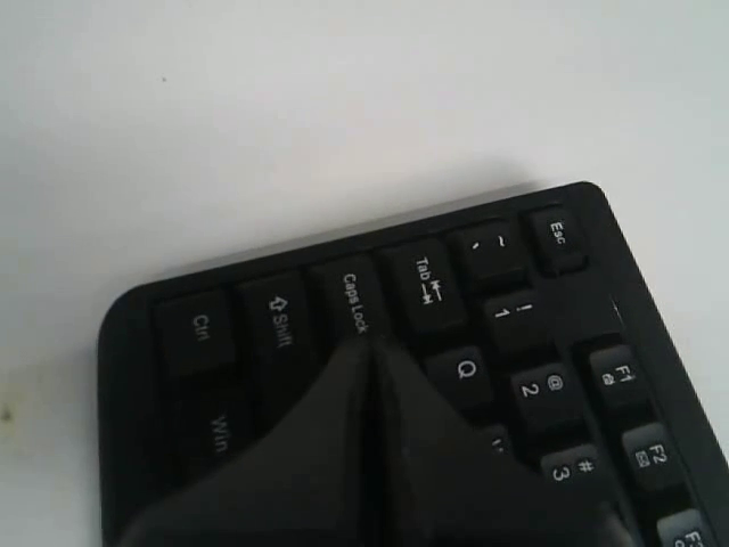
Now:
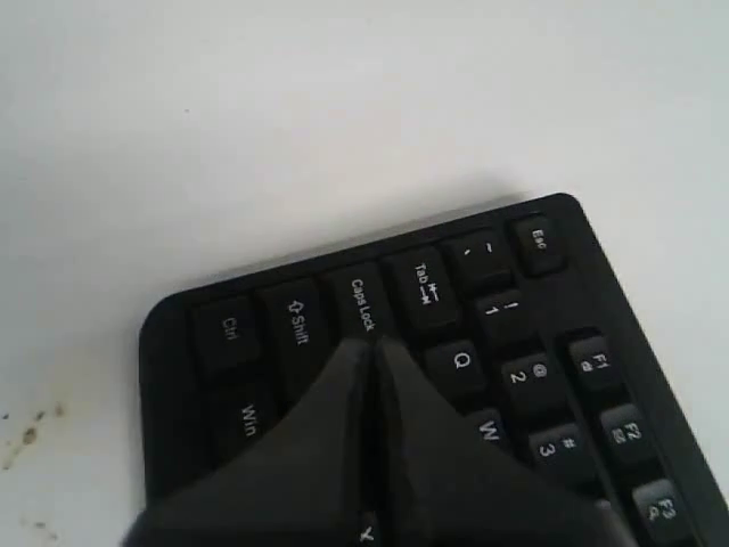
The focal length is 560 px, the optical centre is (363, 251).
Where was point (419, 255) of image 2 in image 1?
[421, 248]
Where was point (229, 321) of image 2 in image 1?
[201, 319]
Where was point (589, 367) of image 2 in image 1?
[611, 380]
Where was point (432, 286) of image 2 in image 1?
[435, 284]
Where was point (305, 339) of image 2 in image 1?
[288, 341]
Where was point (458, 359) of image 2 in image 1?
[462, 368]
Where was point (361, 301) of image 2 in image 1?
[353, 299]
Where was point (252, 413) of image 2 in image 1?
[223, 425]
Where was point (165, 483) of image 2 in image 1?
[122, 506]
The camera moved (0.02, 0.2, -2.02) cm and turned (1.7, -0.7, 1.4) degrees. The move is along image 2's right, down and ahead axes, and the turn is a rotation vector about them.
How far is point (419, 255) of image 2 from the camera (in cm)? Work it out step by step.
Match in image 1: (421, 248)
Lens distortion: small
Corrected for the turn = (421, 248) rotated by (-1.7, 0.7, -1.4) degrees = (428, 263)
Disparity in x = 428 − 419 = 9 px, too small to triangulate
Depth by eye ≈ 16.7 cm
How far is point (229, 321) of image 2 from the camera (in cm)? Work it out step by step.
Match in image 1: (201, 319)
Lens distortion: small
Corrected for the turn = (201, 319) rotated by (-1.7, 0.7, -1.4) degrees = (210, 340)
Disparity in x = 210 − 229 = -19 px
Pixels from centre = 210 − 363 = -153 px
Depth = (focal length × move right − pixels from centre × move ahead) ÷ disparity = (560 × 0.02 − (-153) × (-2.02)) ÷ (-19) = (11.2 − 309.06) ÷ (-19) = -297.86 ÷ (-19) = 15.7 cm
